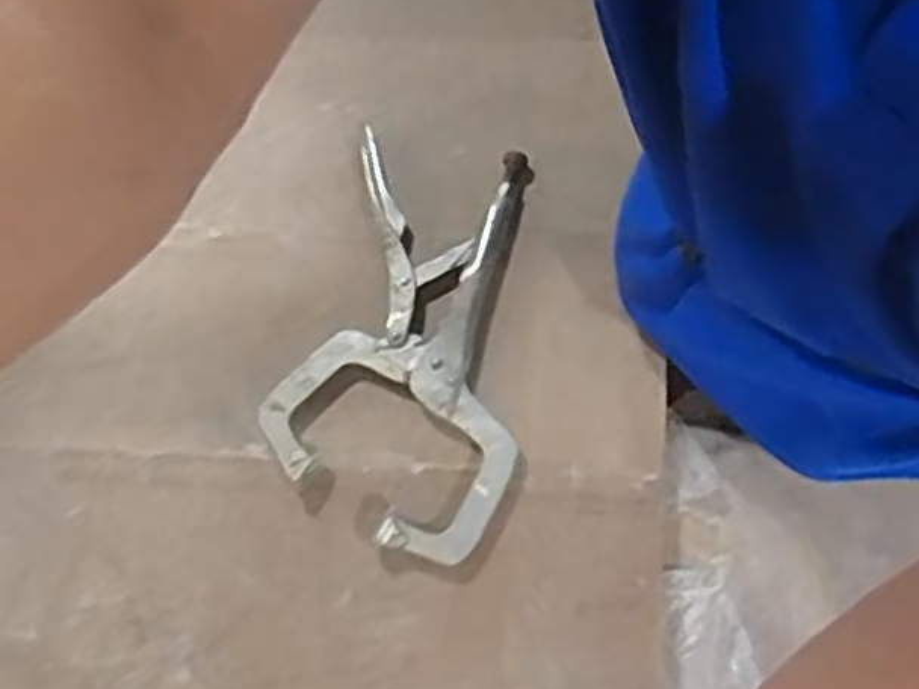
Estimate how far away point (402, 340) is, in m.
0.695
